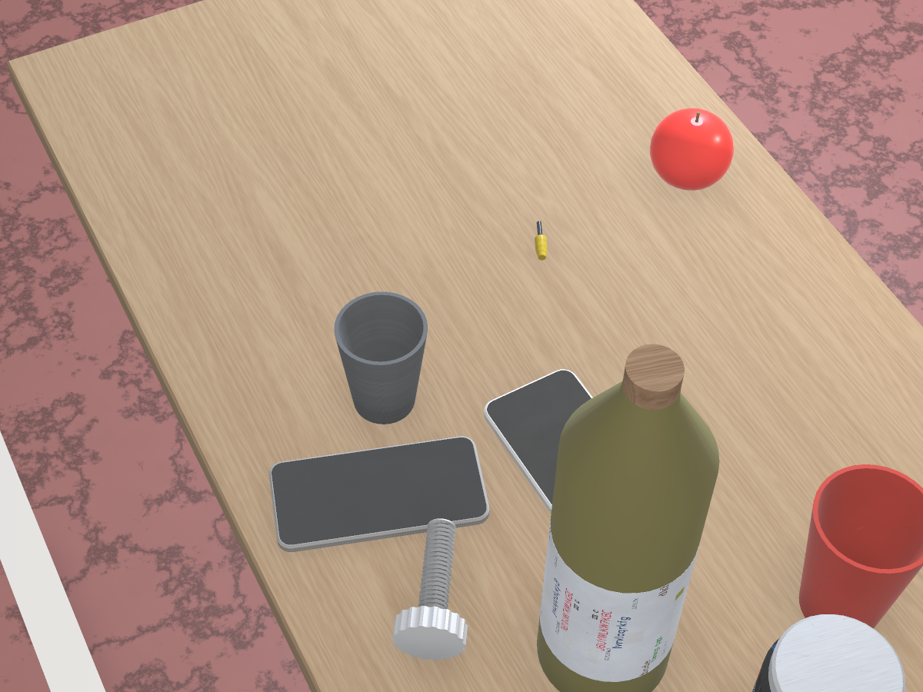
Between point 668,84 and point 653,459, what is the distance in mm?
638

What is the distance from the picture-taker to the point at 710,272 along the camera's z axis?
4.039 ft

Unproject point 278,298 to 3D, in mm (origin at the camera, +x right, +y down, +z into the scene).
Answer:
(-144, -37, 1209)

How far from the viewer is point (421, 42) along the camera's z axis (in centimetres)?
139.3

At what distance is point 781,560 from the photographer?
1071 millimetres

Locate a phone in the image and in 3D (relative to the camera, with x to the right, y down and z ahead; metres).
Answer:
(376, 493), at (-0.060, 0.104, 1.091)

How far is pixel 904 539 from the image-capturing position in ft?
3.299

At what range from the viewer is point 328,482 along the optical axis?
3.596 ft

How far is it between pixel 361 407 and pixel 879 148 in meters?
1.498

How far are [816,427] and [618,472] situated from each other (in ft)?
1.235

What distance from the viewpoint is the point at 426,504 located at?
3.563 ft

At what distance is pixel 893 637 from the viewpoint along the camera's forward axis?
1.036 metres

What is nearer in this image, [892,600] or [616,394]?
[616,394]

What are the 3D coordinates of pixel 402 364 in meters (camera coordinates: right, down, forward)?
(-0.041, 0.013, 1.070)

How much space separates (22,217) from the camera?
2.283 m

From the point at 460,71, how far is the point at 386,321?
1.119ft

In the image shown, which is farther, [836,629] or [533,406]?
[533,406]

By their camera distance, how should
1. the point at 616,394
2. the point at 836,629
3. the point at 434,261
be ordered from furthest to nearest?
the point at 434,261 > the point at 836,629 > the point at 616,394
